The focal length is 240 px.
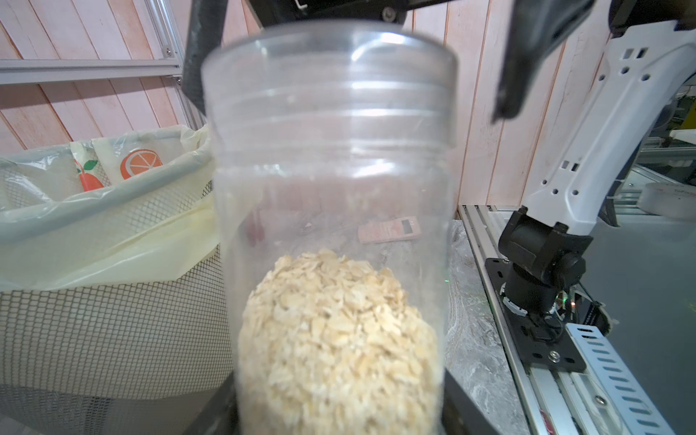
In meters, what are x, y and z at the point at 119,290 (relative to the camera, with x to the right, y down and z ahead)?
(-0.146, 0.042, 0.160)

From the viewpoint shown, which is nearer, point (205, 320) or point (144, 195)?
point (144, 195)

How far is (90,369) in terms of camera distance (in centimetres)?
17.5

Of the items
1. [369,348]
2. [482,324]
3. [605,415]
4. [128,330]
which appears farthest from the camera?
[482,324]

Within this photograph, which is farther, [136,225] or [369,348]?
[136,225]

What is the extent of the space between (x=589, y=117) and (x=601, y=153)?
0.038m

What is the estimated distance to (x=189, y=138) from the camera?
284 millimetres

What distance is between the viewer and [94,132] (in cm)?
49.2

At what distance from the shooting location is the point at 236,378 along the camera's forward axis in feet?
0.227

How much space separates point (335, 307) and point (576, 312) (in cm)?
49.1

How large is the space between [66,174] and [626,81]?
0.602 m

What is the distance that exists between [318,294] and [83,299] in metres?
0.175

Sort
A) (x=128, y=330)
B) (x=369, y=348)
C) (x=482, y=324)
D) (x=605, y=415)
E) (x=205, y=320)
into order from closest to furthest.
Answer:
(x=369, y=348), (x=128, y=330), (x=205, y=320), (x=605, y=415), (x=482, y=324)

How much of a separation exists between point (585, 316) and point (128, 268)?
21.98 inches

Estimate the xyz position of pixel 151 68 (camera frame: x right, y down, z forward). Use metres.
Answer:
(-0.442, -0.335, 0.564)

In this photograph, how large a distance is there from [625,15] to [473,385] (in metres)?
0.392

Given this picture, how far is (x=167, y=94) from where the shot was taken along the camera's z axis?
2.064 feet

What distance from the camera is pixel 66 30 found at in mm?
444

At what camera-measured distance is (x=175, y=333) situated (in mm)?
206

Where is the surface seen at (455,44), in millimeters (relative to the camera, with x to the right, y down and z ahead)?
(238, -350, 509)

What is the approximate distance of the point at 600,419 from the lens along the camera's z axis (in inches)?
10.44

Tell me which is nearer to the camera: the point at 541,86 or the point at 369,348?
the point at 369,348

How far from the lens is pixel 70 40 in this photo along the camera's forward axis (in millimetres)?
450
